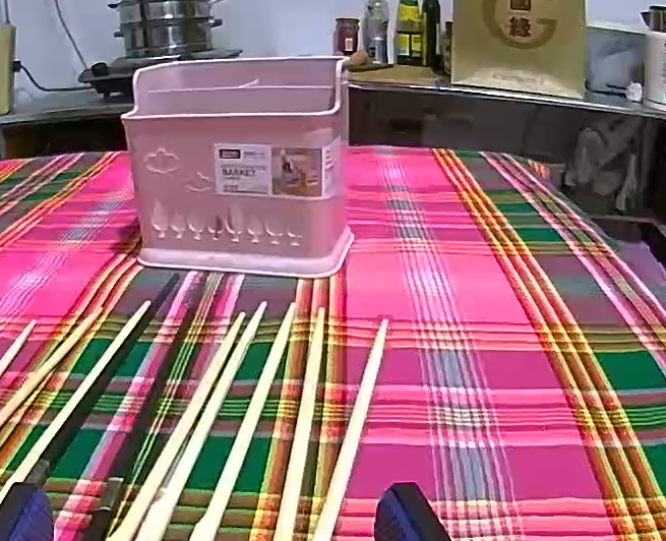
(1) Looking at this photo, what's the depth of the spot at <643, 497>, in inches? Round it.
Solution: 9 in
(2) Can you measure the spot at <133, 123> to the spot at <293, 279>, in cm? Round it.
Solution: 15 cm
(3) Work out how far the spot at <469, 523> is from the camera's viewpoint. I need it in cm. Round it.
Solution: 22 cm
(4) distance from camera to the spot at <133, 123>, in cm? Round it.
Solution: 40 cm
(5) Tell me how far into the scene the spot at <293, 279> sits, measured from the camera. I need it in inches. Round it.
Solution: 16 in
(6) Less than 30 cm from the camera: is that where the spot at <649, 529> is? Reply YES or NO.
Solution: YES
